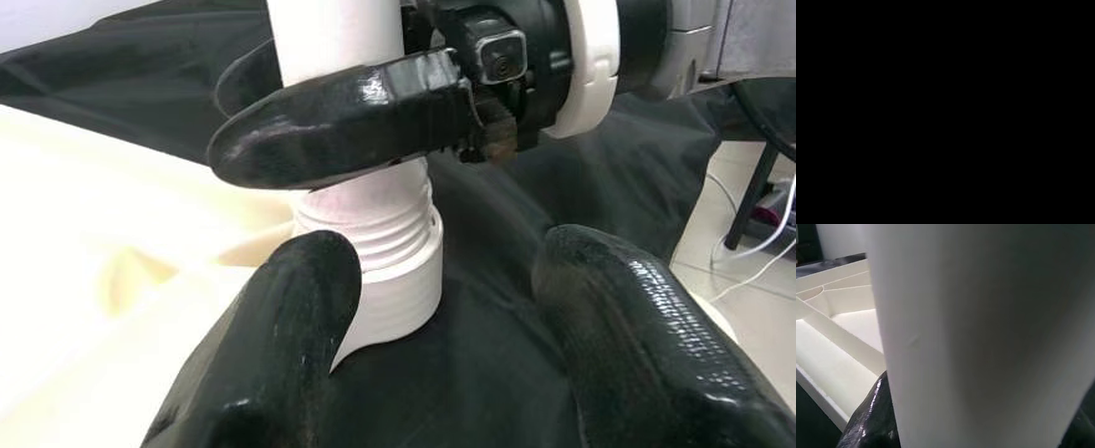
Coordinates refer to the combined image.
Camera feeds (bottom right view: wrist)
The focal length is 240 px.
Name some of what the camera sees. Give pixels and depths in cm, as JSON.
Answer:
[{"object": "leg", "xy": [986, 336], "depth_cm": 5.1}]

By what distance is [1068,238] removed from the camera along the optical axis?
4.4cm

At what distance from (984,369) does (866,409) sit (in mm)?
34

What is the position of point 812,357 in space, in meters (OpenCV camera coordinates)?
(-0.115, 0.018, 0.203)

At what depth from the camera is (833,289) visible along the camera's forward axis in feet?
0.863

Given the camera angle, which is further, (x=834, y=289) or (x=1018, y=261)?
(x=834, y=289)

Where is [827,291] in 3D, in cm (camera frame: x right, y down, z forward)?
(-13.0, -5.0, 25.9)

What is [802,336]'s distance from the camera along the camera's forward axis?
0.744 ft

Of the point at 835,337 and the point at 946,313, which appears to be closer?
the point at 946,313

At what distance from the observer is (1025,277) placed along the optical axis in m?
0.046

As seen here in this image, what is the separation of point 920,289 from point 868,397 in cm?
3.7

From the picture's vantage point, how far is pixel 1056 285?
0.047 metres

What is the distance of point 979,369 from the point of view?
54 mm

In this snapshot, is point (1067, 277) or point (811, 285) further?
point (811, 285)

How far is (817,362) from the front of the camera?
197 mm

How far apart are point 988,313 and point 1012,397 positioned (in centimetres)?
2.2

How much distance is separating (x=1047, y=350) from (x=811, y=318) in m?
0.247

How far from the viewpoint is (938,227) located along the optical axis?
0.047m
